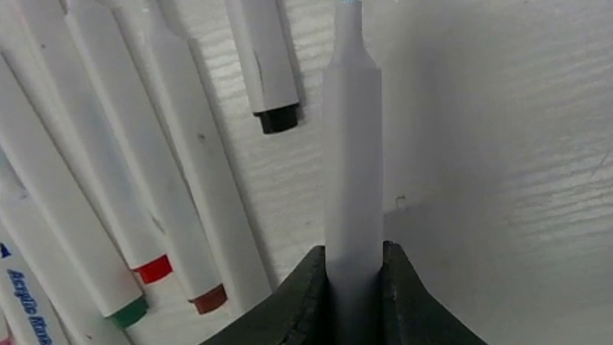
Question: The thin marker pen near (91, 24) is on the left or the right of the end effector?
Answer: left

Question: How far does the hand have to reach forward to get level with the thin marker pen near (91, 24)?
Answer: 5.1cm

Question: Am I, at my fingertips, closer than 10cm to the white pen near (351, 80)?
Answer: yes

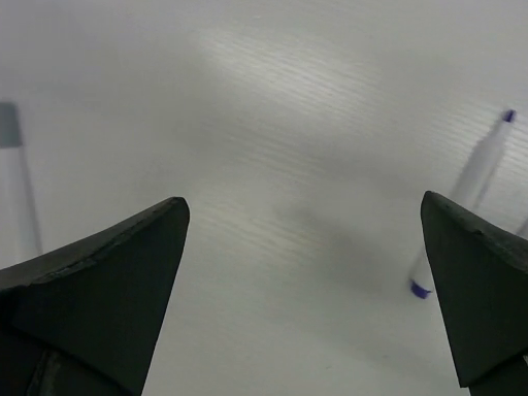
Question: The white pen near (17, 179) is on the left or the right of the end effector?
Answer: left

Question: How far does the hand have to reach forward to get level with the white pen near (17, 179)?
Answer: 7.7cm

